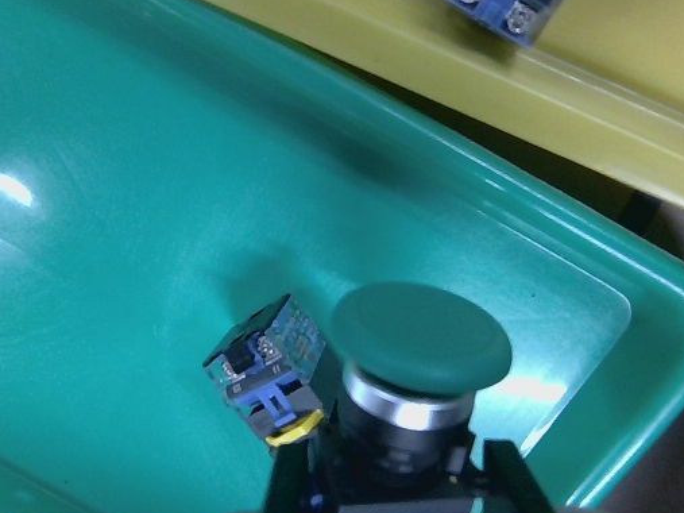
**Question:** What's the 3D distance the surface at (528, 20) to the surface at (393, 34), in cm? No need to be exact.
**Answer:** 4 cm.

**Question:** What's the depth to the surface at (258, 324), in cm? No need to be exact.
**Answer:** 23 cm.

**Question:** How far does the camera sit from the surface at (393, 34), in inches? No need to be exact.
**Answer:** 7 in.

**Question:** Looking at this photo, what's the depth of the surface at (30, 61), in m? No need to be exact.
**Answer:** 0.23 m.

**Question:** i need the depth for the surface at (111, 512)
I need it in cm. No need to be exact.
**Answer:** 29 cm.

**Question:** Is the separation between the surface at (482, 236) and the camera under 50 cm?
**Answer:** Yes.

